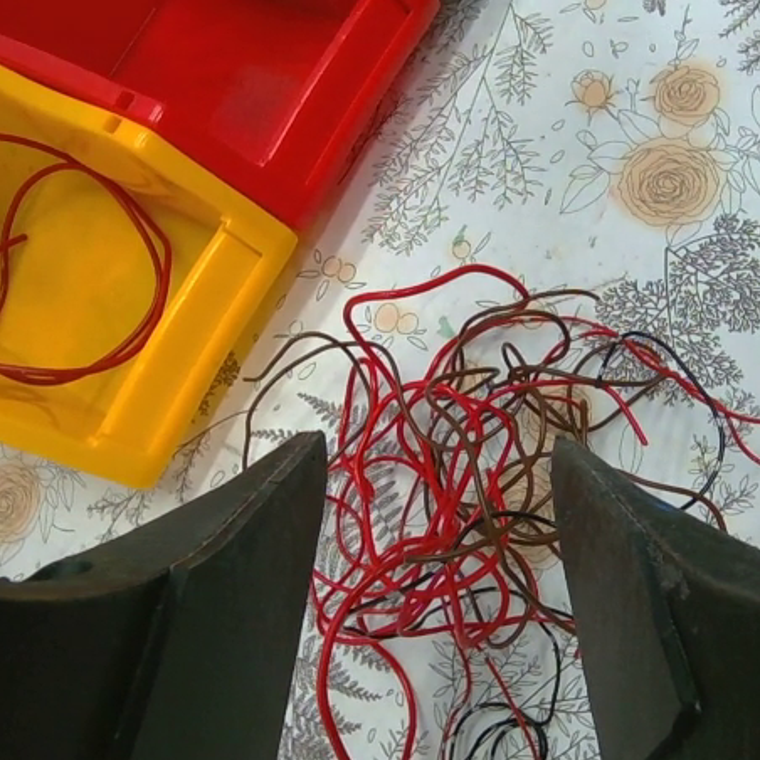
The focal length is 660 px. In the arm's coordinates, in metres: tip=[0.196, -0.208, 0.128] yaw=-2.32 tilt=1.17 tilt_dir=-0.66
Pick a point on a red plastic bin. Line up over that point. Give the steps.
Red plastic bin: pixel (258, 64)
Going straight down, the gripper lands at: (500, 497)
Offset right in the picture ~ -0.117 m
Offset up in the picture ~ 0.216 m
Picture right, in the arm's axes = (cos(yaw), sin(yaw)) = (cos(-2.32), sin(-2.32)) = (-0.681, -0.732)
Picture up, in the arm's axes = (-sin(yaw), cos(yaw)) = (0.732, -0.681)
Move = offset right * picture right + offset up * picture up = -0.117 * (-0.681, -0.732) + 0.216 * (0.732, -0.681) = (0.238, -0.061) m
New position = tip + move = (0.196, -0.208) + (0.238, -0.061) = (0.434, -0.269) m
Length of the move = sqrt(0.238**2 + (-0.061)**2) = 0.246 m
Lined up to begin with (within 0.02 m)? 0.246 >= 0.02, so no
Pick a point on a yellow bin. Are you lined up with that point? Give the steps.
Yellow bin: pixel (81, 274)
Going straight down, the gripper lands at: (500, 497)
Offset right in the picture ~ -0.204 m
Offset up in the picture ~ 0.111 m
Picture right, in the arm's axes = (cos(yaw), sin(yaw)) = (cos(-2.32), sin(-2.32)) = (-0.681, -0.732)
Picture up, in the arm's axes = (-sin(yaw), cos(yaw)) = (0.732, -0.681)
Move = offset right * picture right + offset up * picture up = -0.204 * (-0.681, -0.732) + 0.111 * (0.732, -0.681) = (0.220, 0.074) m
New position = tip + move = (0.196, -0.208) + (0.220, 0.074) = (0.416, -0.134) m
Length of the move = sqrt(0.220**2 + 0.074**2) = 0.232 m
Lined up (within 0.02 m)? 0.232 >= 0.02, so no
